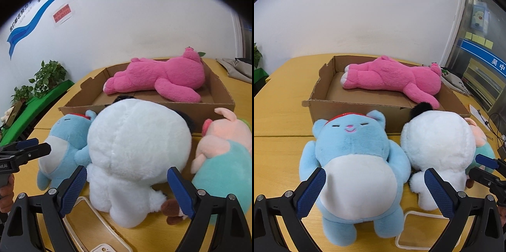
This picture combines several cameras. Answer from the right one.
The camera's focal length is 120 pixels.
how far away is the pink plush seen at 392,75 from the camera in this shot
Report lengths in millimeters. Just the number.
347
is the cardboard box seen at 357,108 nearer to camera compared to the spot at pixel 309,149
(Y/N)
N.
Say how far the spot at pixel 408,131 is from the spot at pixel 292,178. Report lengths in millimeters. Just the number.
234
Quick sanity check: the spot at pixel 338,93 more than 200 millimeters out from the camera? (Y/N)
Y.
